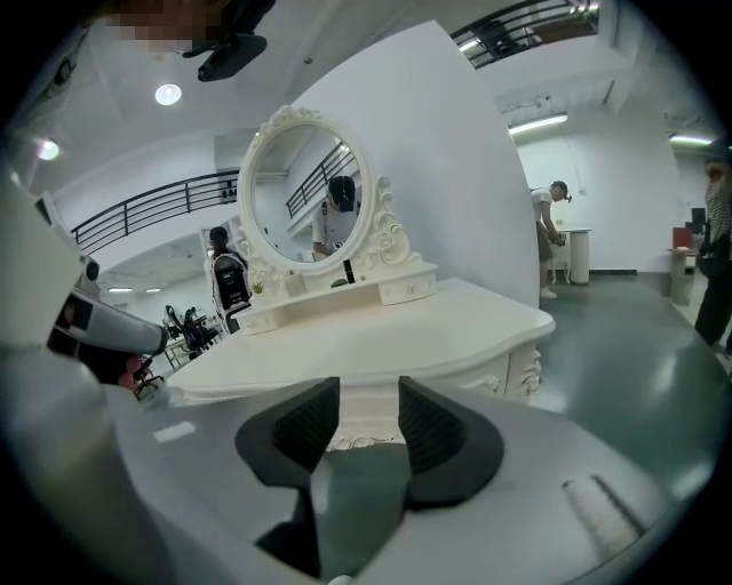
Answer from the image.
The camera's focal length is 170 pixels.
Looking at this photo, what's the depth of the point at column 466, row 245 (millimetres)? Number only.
631
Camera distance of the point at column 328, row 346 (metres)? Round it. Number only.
0.37
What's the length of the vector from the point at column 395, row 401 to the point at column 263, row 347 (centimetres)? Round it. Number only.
39
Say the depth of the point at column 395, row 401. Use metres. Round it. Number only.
0.25
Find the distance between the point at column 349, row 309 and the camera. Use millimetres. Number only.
572
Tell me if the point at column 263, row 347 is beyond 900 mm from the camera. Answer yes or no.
No.
